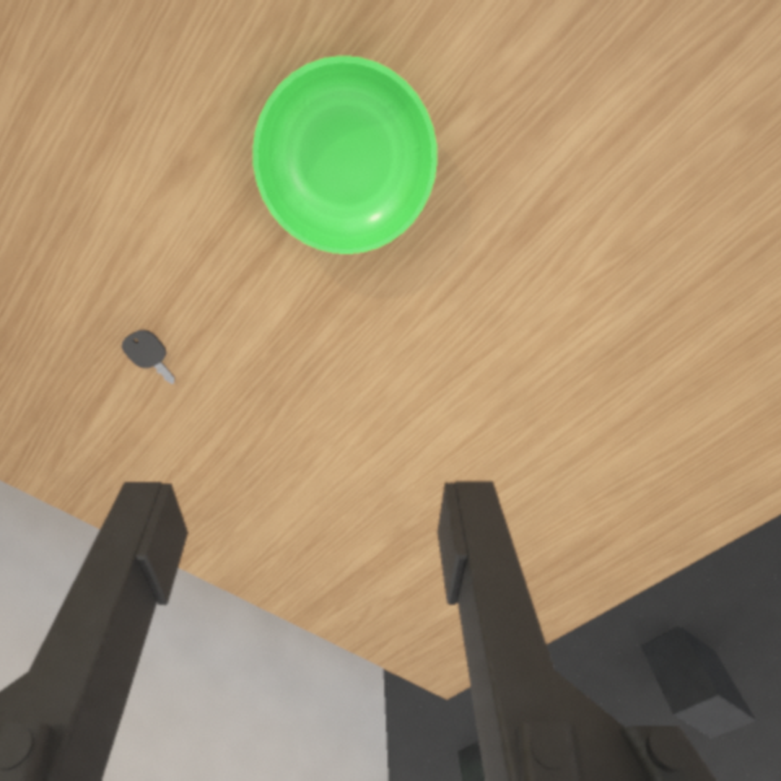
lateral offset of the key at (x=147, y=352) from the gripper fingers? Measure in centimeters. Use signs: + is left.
14.1

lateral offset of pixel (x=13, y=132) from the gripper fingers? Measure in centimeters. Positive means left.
18.9

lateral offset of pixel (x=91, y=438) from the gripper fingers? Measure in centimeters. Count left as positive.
20.4

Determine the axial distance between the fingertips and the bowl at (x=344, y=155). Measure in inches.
10.2

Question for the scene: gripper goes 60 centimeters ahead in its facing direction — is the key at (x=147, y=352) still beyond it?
Nope.

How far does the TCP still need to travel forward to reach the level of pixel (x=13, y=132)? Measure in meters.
0.265

